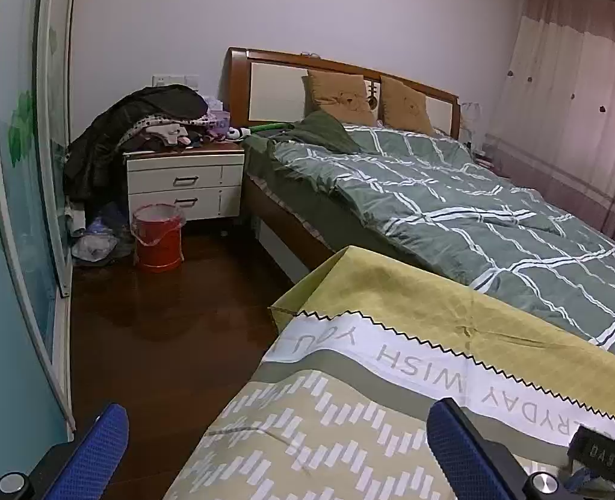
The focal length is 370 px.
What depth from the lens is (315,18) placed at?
2047 millimetres

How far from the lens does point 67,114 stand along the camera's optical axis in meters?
1.631

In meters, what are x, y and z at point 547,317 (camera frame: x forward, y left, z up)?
(0.673, -0.527, -0.125)

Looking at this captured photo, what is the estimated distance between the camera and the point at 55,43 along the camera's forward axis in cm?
110.3

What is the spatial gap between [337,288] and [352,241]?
0.874 metres

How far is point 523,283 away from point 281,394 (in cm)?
80.7

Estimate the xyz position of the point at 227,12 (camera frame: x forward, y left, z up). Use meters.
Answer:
(1.797, 0.418, 1.404)

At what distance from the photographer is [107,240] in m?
1.595

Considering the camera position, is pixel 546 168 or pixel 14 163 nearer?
pixel 14 163

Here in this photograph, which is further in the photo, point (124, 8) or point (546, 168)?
point (546, 168)

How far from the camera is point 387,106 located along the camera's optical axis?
7.748 feet

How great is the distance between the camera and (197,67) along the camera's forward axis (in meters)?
1.882

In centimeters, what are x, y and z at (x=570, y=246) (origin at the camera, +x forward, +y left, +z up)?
(128.5, -111.9, 5.9)

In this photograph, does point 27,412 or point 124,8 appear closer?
point 27,412

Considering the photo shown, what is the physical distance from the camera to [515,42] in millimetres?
2787

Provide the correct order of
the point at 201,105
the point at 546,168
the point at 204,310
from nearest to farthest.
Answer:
1. the point at 204,310
2. the point at 201,105
3. the point at 546,168

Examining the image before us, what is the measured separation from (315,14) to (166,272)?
182.4cm

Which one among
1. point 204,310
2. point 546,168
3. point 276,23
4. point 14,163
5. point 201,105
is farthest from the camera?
point 546,168

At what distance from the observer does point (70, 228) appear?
1.505 meters

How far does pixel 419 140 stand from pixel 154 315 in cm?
186.5

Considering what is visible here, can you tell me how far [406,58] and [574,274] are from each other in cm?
210.5

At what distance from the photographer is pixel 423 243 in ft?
3.187

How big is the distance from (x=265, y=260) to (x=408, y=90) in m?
1.629
